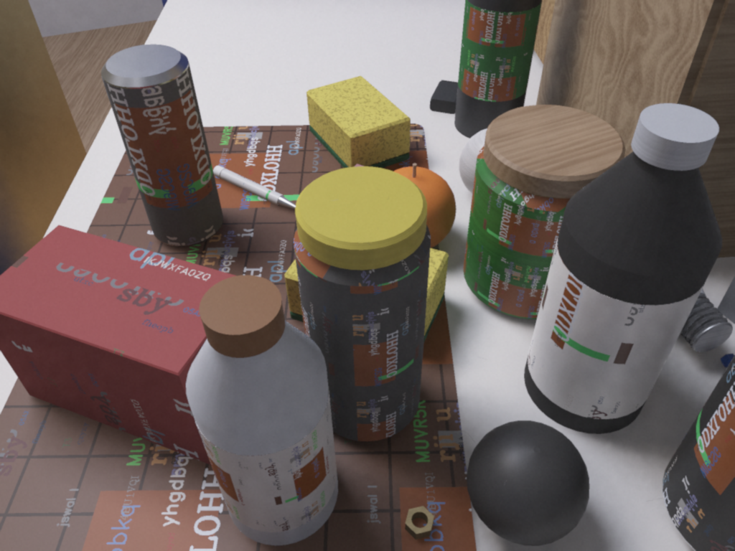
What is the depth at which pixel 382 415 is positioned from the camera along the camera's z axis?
1.091ft

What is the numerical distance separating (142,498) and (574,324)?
23.7 cm

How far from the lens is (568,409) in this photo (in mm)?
350

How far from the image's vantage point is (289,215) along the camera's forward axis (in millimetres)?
497

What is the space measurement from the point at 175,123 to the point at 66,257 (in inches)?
4.38

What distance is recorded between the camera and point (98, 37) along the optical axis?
9.141 ft

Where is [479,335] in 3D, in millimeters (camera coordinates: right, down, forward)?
(71, 38, 410)

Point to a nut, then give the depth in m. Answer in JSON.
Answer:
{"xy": [421, 514], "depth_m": 0.320}

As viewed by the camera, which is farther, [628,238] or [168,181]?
[168,181]

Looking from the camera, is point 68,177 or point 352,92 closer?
point 352,92

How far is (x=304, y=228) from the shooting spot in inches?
10.32

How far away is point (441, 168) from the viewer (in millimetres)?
541

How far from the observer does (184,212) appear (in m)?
0.447

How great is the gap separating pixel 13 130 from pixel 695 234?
2.628 ft

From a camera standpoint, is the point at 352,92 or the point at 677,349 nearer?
the point at 677,349

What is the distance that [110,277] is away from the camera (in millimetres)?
334

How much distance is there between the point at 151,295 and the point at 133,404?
5.8 cm

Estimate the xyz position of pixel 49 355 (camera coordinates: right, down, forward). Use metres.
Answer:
(-0.163, 0.041, 0.329)
